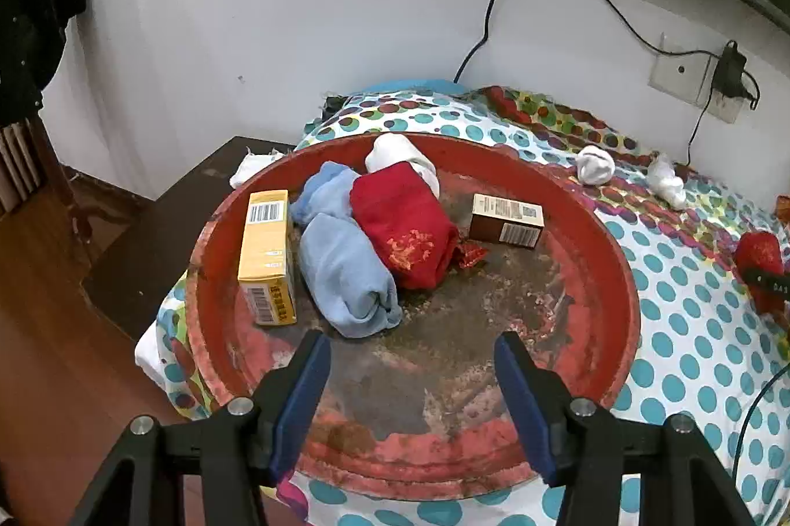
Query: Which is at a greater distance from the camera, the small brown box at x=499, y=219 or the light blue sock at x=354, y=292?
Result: the small brown box
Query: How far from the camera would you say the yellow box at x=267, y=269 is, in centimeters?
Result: ~19.8 centimeters
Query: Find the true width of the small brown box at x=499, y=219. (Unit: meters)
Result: ~0.037 meters
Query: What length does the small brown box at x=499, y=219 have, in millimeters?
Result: ~61 millimeters
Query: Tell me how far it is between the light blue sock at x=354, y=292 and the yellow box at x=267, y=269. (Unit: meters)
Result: ~0.054 meters
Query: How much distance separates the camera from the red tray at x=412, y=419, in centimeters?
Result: ~18.9 centimeters
